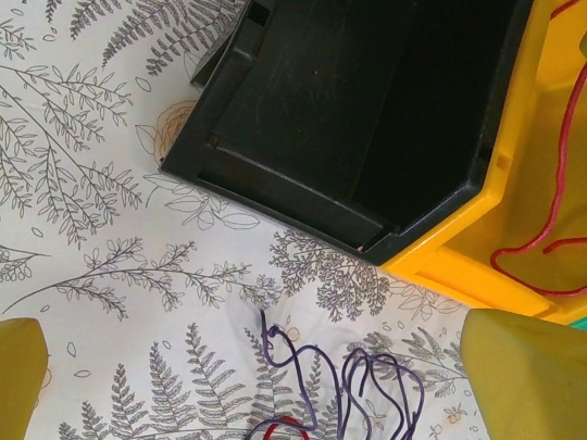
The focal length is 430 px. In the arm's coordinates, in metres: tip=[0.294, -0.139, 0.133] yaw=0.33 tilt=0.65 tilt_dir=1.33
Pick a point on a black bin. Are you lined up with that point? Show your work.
Black bin: at (379, 82)
Where the gripper would land if it went straight down: (154, 271)
Error right in the picture ≈ 0.133 m
Error up in the picture ≈ 0.105 m
Picture right, in the arm's axes = (cos(yaw), sin(yaw)) = (cos(0.33), sin(0.33)) = (0.946, 0.324)
Picture up, in the arm's axes = (-sin(yaw), cos(yaw)) = (-0.324, 0.946)
Move = error right × picture right + error up × picture up = 0.133 × (0.946, 0.324) + 0.105 × (-0.324, 0.946) = (0.092, 0.142) m
Goal = tip + move = (0.294, -0.139) + (0.092, 0.142) = (0.386, 0.003) m
Length of the move = √(0.092² + 0.142²) = 0.169 m
Lined up (within 0.02 m)? 0.169 ≥ 0.02, so no
